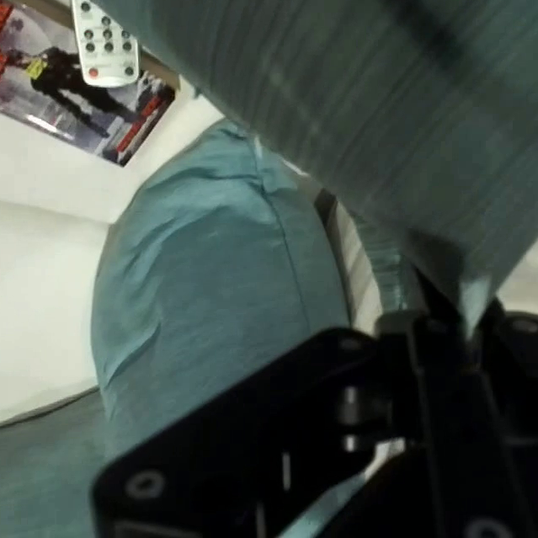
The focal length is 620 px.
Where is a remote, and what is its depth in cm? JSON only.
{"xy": [104, 37], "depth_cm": 49.2}
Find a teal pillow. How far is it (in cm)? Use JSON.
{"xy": [206, 284], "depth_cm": 58.5}
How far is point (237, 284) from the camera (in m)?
0.581
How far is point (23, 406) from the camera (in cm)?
89.1
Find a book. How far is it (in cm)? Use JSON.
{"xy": [31, 91], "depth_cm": 52.4}
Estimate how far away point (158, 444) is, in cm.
9.3
